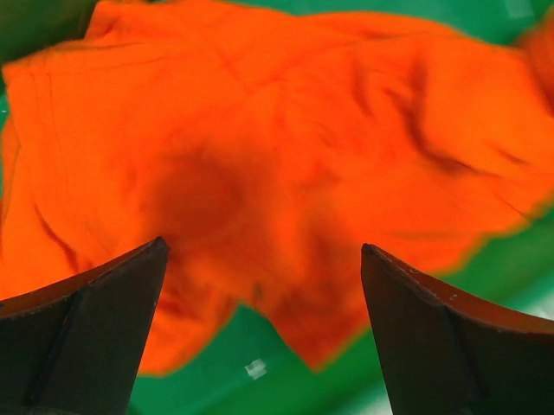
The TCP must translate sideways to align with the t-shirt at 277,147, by 0.6 centimeters right.
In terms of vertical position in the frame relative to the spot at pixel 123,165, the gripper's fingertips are further down.
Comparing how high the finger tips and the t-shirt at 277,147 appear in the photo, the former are lower.
